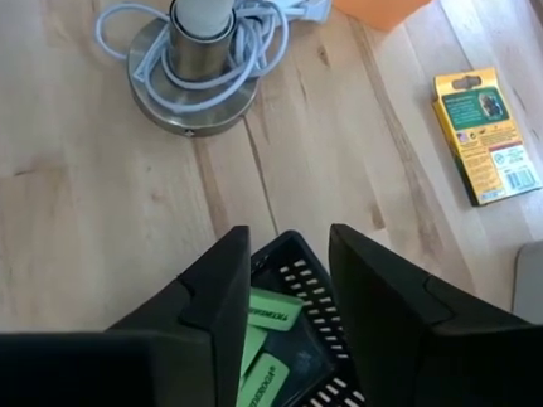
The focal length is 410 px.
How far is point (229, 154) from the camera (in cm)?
31.1
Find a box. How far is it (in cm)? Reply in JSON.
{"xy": [475, 115], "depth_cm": 35.8}
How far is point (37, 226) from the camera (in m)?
0.268
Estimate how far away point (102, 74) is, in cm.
30.6
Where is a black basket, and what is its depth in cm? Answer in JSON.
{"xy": [320, 386], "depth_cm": 27.2}
